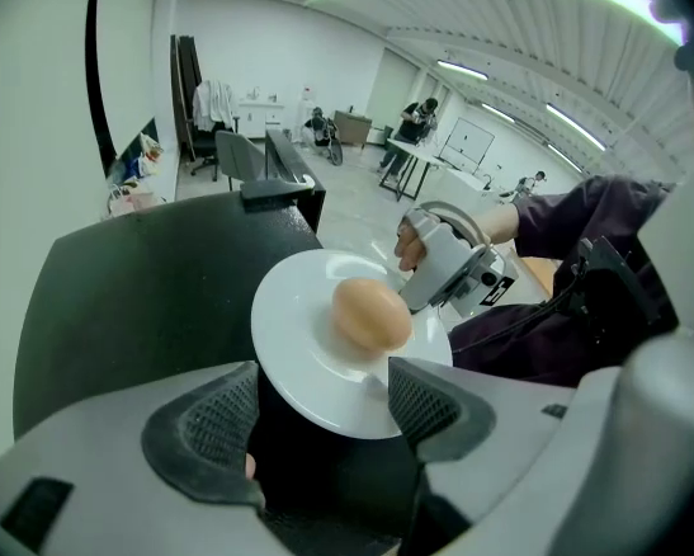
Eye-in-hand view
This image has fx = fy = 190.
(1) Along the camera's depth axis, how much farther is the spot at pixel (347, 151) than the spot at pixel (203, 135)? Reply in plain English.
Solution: The gap is 78.8in.
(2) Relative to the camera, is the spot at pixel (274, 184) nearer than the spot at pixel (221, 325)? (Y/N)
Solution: N
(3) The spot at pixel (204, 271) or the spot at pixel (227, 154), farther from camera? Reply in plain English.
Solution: The spot at pixel (227, 154) is the farther one.
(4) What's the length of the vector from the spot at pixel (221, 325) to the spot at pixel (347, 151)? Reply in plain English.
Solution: Just about 180.2in.
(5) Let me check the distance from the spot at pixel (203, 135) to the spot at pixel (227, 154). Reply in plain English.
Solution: I get 58.7in.
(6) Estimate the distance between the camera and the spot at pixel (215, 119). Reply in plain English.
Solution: Estimated at 64.1in.
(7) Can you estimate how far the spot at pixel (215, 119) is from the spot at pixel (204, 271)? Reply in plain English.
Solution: About 114.3in, straight-line.
